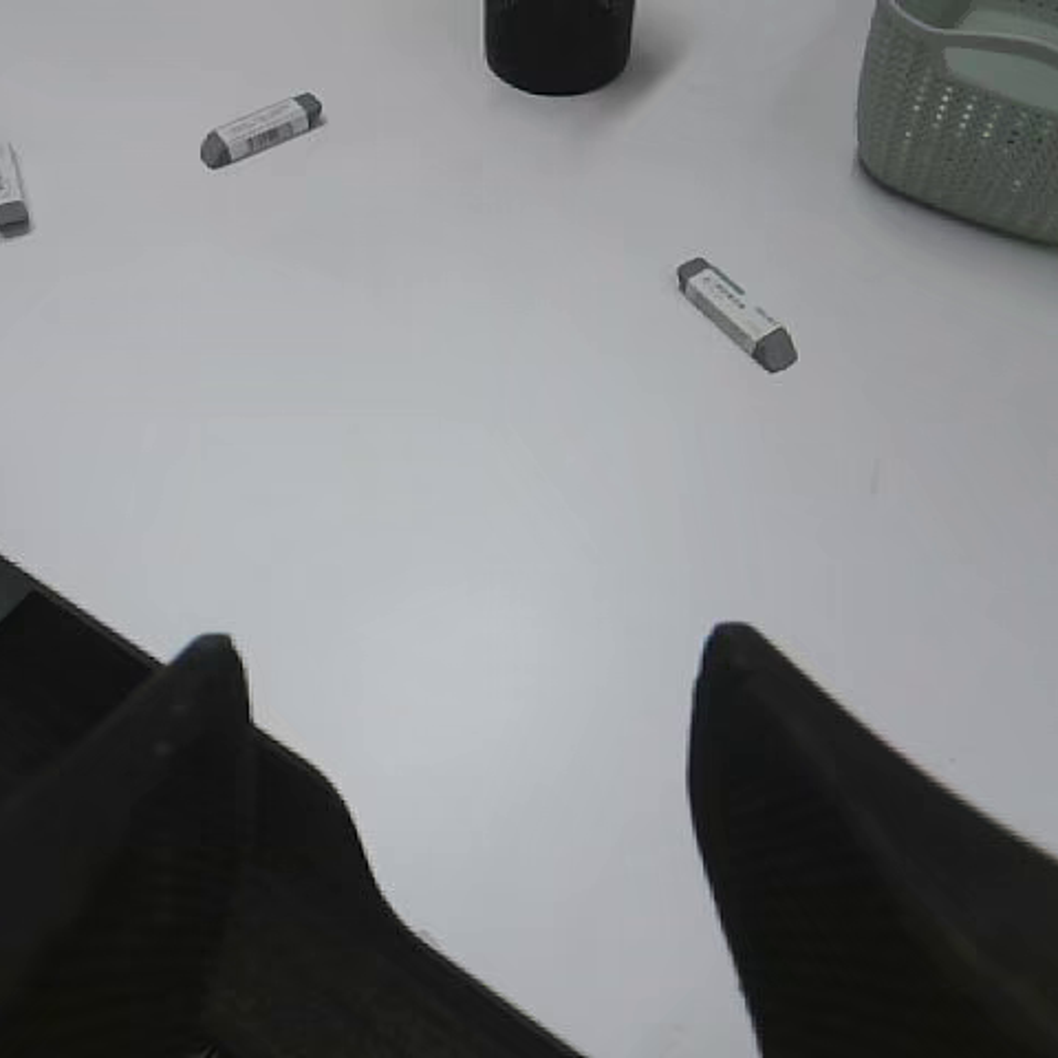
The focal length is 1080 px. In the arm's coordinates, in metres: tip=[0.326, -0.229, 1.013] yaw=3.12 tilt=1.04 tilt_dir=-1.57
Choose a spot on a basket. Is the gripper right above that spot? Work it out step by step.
Basket: at (1028, 120)
Where the gripper would land: (499, 1041)
Gap right in the picture ≈ 0.224 m
Gap up in the picture ≈ 0.324 m
Picture right, in the arm's axes = (cos(yaw), sin(yaw)) = (cos(3.12), sin(3.12)) = (-1.000, 0.022)
Picture up, in the arm's axes = (-sin(yaw), cos(yaw)) = (-0.022, -1.000)
Move = gap right · picture right + gap up · picture up = 0.224 · (-1.000, 0.022) + 0.324 · (-0.022, -1.000) = (-0.231, -0.319) m
New position = tip + move = (0.326, -0.229) + (-0.231, -0.319) = (0.095, -0.548) m
Length of the move = √((-0.231)² + (-0.319)²) = 0.394 m
Lined up (within 0.02 m)? 0.394 ≥ 0.02, so no
